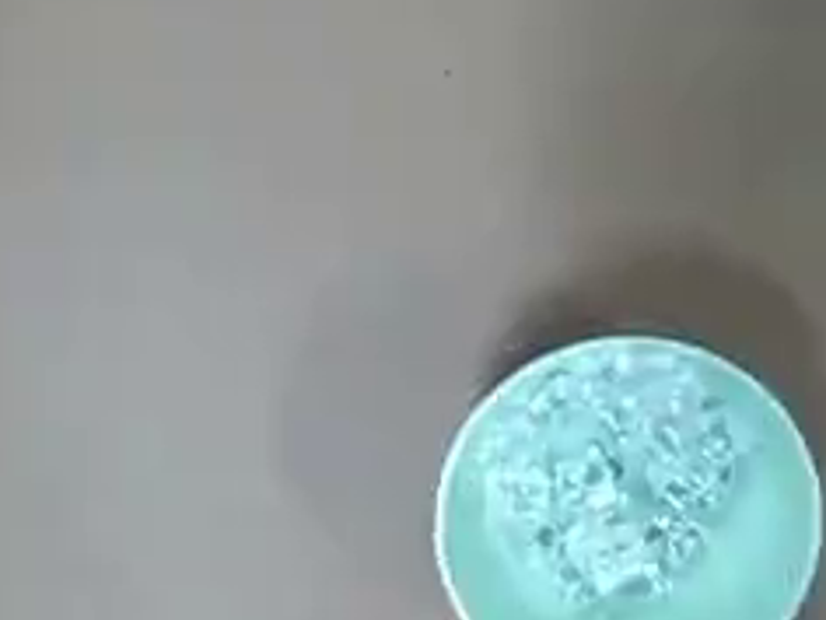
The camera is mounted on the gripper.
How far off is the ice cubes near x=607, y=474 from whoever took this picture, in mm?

509

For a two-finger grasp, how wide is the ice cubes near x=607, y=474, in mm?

95

